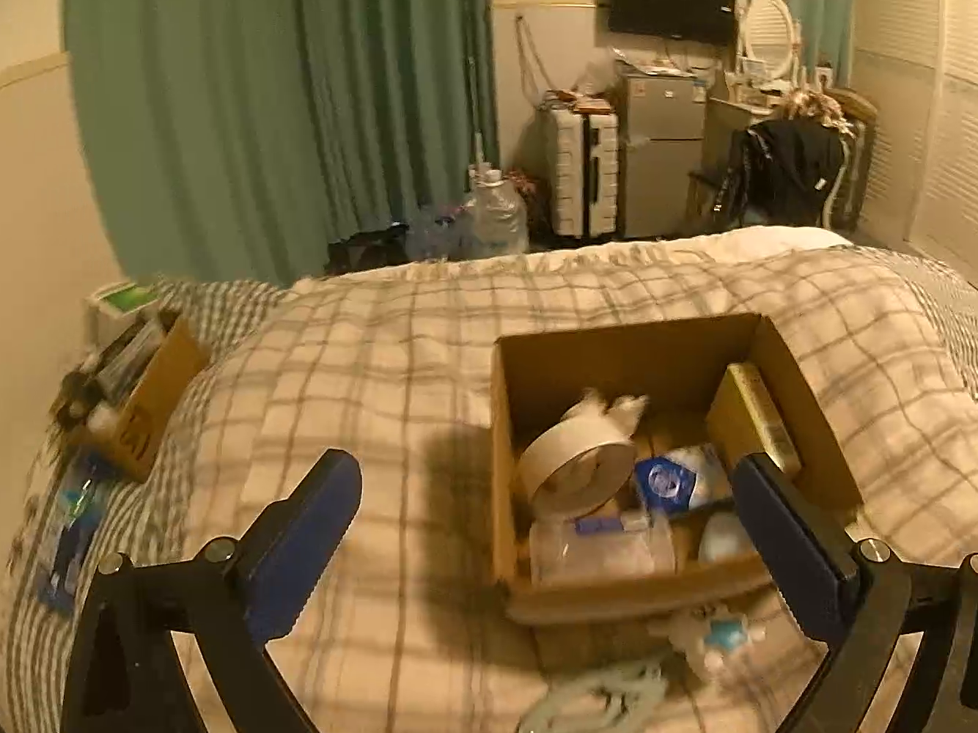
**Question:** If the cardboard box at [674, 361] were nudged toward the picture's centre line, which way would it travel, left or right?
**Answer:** Left

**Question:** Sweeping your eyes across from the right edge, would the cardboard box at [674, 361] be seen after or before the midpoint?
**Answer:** Before

